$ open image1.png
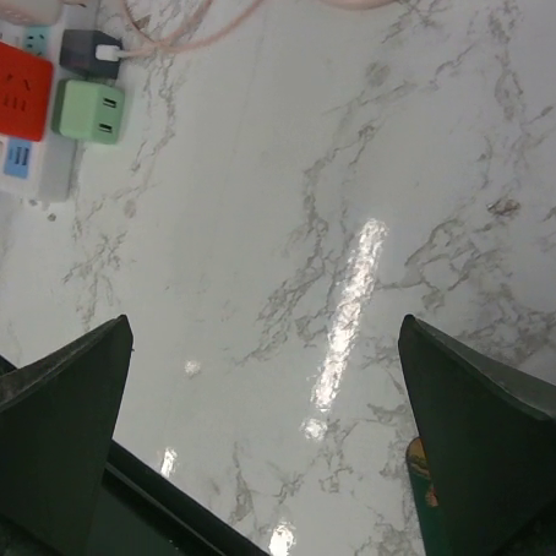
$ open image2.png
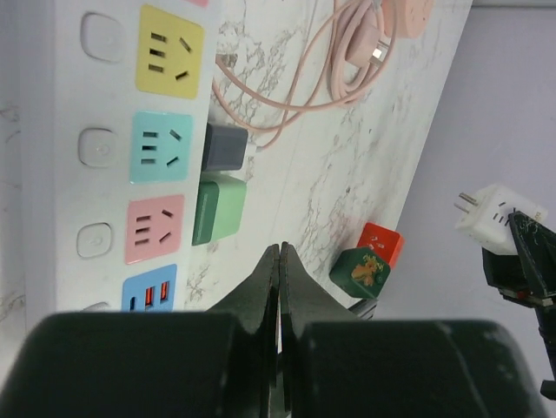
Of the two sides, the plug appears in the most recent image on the right.
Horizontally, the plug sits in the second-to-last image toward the left.
